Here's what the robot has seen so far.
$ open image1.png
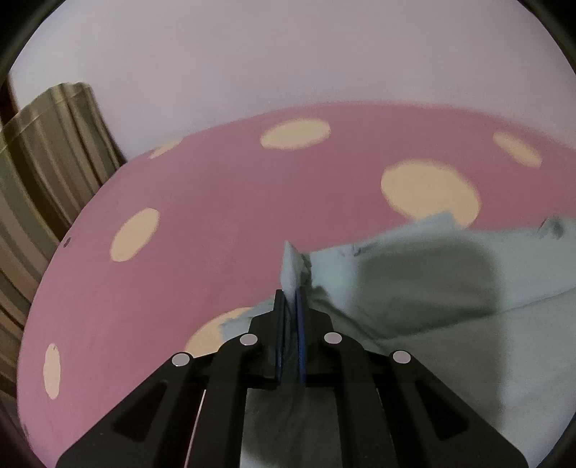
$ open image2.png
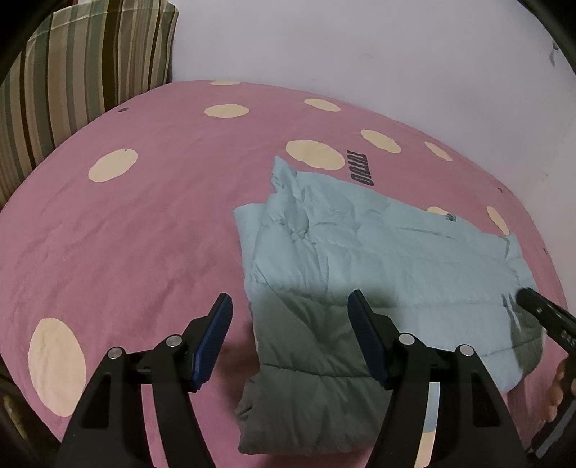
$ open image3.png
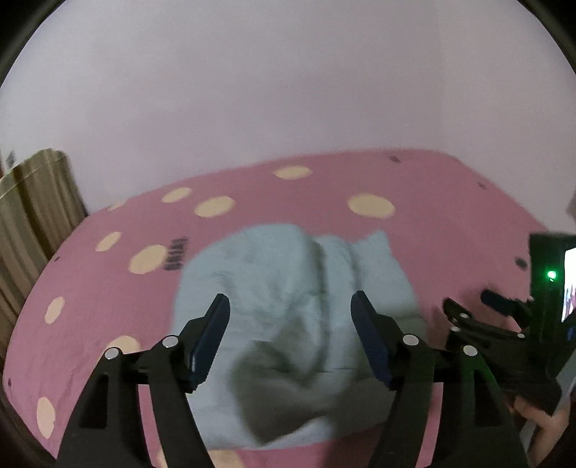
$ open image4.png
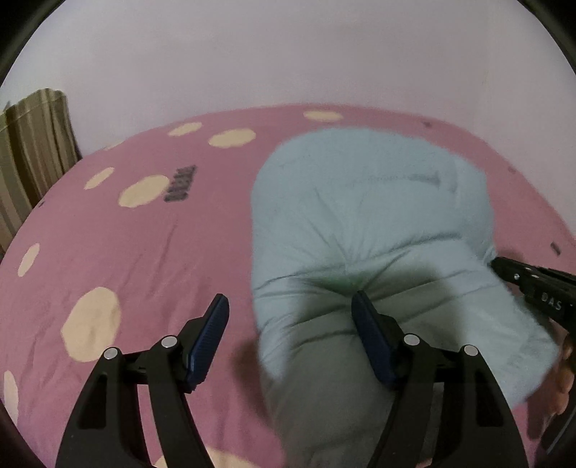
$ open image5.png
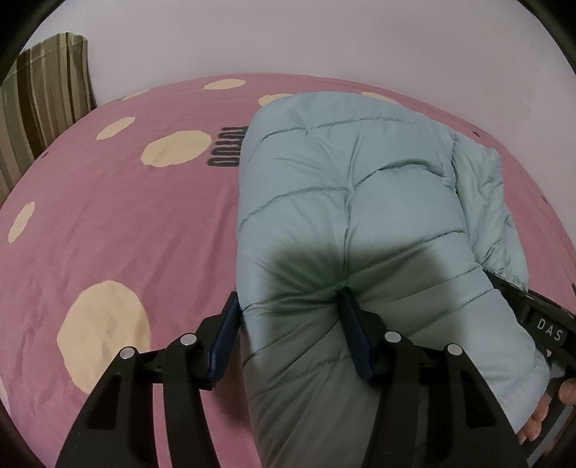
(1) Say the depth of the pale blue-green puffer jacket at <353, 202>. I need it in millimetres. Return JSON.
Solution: {"answer_mm": 127}
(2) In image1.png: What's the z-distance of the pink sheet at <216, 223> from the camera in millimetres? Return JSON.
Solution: {"answer_mm": 231}
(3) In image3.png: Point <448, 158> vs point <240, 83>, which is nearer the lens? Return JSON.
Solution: {"answer": "point <240, 83>"}
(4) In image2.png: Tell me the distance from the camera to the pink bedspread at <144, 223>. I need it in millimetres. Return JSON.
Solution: {"answer_mm": 213}
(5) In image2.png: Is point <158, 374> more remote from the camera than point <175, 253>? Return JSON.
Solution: {"answer": false}
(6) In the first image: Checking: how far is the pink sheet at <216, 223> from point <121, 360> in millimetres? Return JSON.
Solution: {"answer_mm": 181}
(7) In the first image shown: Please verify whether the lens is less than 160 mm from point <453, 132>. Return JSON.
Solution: {"answer": false}
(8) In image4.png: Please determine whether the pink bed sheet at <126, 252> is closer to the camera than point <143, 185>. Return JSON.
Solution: {"answer": true}
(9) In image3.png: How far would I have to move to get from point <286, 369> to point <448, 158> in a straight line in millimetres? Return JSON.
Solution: {"answer_mm": 956}
